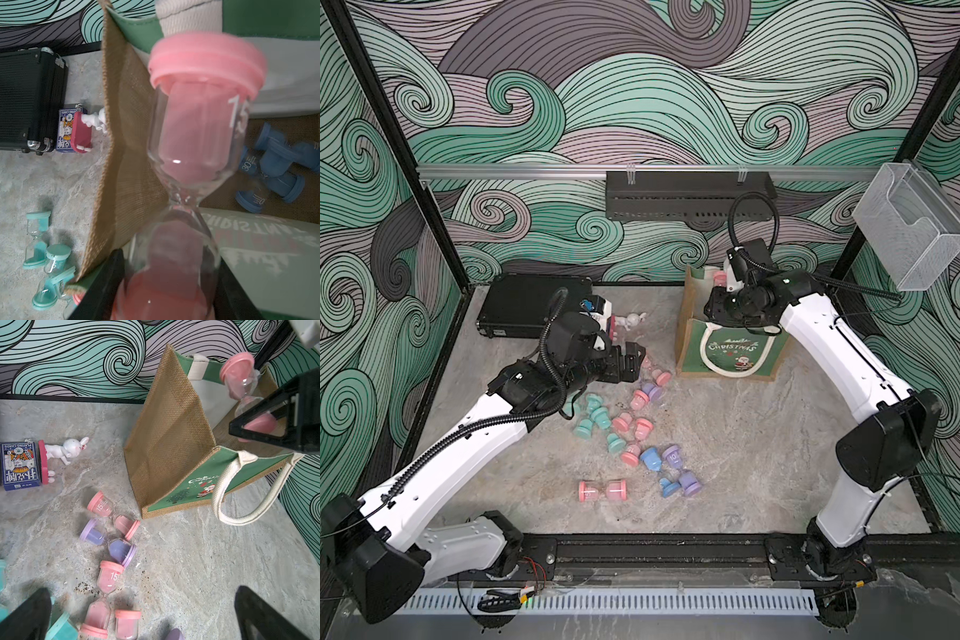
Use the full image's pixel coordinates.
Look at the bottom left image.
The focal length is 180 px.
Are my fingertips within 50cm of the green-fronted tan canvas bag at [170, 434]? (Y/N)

Y

